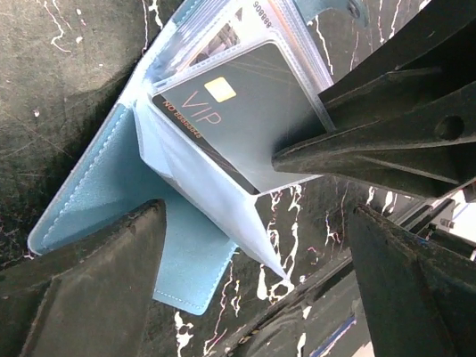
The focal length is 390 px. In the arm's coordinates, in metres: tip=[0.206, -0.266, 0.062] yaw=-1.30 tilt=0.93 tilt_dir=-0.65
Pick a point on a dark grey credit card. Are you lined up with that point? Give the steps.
Dark grey credit card: pixel (238, 117)
Spot straight below the gripper: (212, 190)
Error right in the picture ≈ 0.007 m
Error up in the picture ≈ 0.032 m
Picture right, in the arm's axes = (cos(yaw), sin(yaw)) = (cos(-1.30), sin(-1.30)) = (0.267, -0.964)
Picture up, in the arm's axes = (-sin(yaw), cos(yaw)) = (0.964, 0.267)
Move = error right * picture right + error up * picture up = 0.007 * (0.267, -0.964) + 0.032 * (0.964, 0.267) = (0.033, 0.002) m
Goal = tip + move = (0.206, -0.266) + (0.033, 0.002) = (0.239, -0.264) m
Distance to move = sqrt(0.033^2 + 0.002^2) = 0.033 m
Lined up (within 0.02 m)? 0.033 >= 0.02, so no
